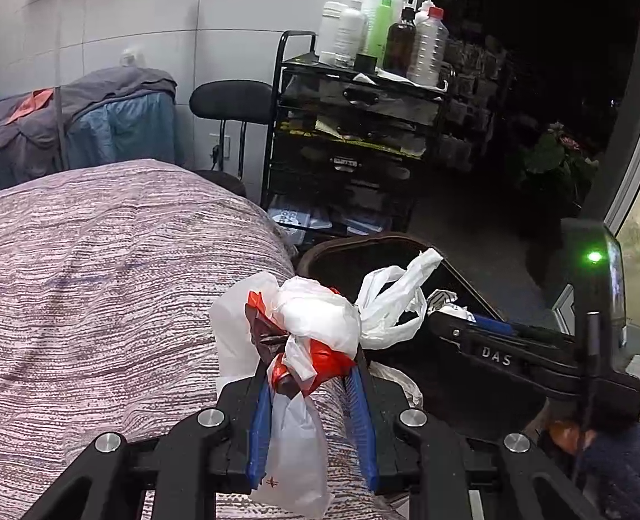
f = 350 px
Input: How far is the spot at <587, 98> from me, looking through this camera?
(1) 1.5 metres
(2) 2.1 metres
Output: 2
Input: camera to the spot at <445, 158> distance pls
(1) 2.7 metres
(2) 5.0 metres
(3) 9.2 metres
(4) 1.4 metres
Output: 1
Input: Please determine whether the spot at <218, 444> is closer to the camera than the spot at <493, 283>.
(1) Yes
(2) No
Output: 1
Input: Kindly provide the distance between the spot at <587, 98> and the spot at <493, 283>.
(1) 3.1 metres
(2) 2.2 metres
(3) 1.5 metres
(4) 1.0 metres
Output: 2
